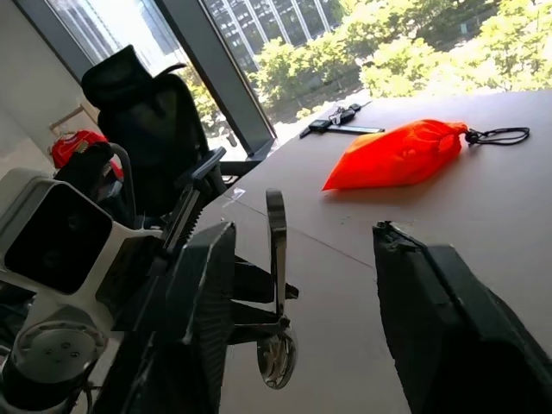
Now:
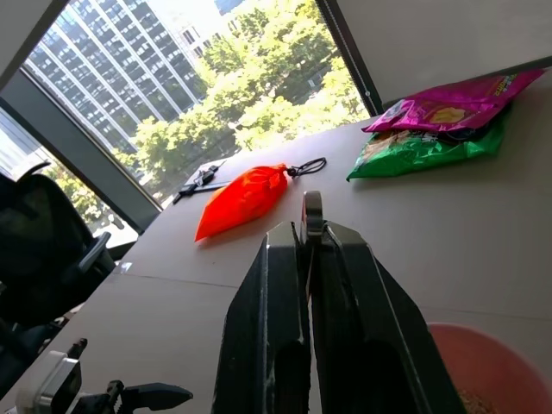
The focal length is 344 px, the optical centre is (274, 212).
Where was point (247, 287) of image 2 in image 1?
on the gripper
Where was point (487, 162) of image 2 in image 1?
out of view
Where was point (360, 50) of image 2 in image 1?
out of view
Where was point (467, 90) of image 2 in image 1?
out of view
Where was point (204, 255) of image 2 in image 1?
[331, 210]
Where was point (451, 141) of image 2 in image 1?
out of view
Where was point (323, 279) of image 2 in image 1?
on the gripper
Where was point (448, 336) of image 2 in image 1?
out of view
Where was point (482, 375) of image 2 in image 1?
out of view
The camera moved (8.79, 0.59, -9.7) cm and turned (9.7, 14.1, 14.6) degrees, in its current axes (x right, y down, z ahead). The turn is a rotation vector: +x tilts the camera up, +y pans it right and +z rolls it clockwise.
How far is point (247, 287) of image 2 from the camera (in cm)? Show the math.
Match in image 1: it moves with the camera, so can't triangulate
Depth by eye ≈ 7.0 cm
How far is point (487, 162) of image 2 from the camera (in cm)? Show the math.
Match in image 1: out of view, so can't triangulate
Depth by eye ≈ 41.9 cm
